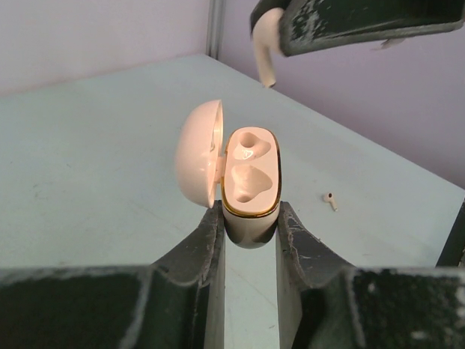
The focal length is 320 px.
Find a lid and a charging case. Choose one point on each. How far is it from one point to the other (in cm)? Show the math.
Lid: pixel (202, 129), depth ≈ 11.7 cm
Charging case: pixel (244, 168), depth ≈ 12.4 cm
Gap across the image ≈ 2.0 cm
Depth gap = 12.4 - 11.7 = 0.7 cm
Distance = sqrt(gap across the image^2 + depth gap^2) = sqrt(2.0^2 + 0.7^2) = 2.1 cm
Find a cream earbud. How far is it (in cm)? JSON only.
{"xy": [266, 27], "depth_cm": 12.2}
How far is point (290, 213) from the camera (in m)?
0.127
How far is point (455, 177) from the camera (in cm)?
63.3
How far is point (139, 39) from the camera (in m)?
0.709
